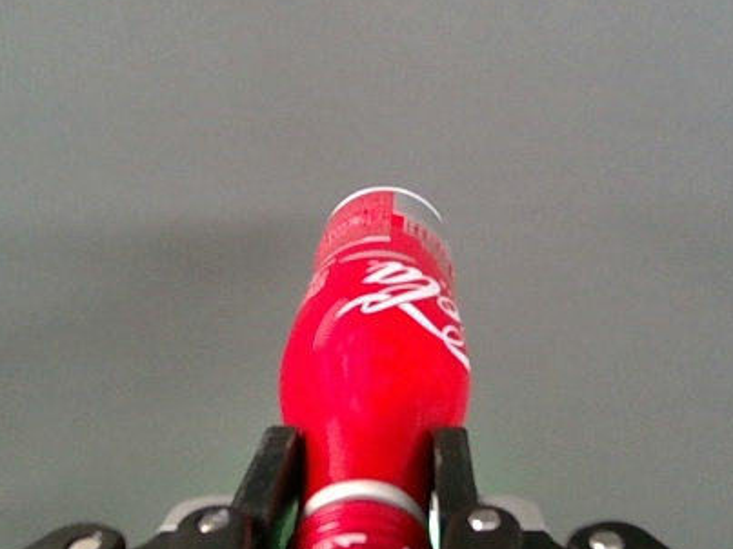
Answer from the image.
Please compute the straight-line distance between point (284, 544) and point (211, 260).
[A] 19.0 inches
[B] 9.4 inches
A
ok so point (541, 171) and point (515, 477), which one is further away from the camera in this shot
[A] point (541, 171)
[B] point (515, 477)
B
Relative to the camera, is point (317, 202) farther off than point (284, 544)?
[A] Yes
[B] No
A
What's the depth of point (261, 295) in this frame?
[A] 24.3 inches
[B] 15.2 inches
[C] 9.5 inches
A
Estimate the distance that separates point (541, 171) and point (584, 206).
[A] 1.0 inches
[B] 2.0 inches
[C] 4.3 inches
B
Can you tell how far point (211, 260) is from the camera?
[A] 98.4 inches
[B] 48.3 inches
[C] 11.6 inches
[D] 23.7 inches
D
Length of the straight line joining point (515, 477) and point (261, 295)?
[A] 3.7 inches
[B] 12.4 inches
[C] 22.6 inches
[D] 6.8 inches
B
From the camera, how far is point (584, 206)?
[A] 34.9 inches
[B] 15.7 inches
[C] 23.4 inches
C
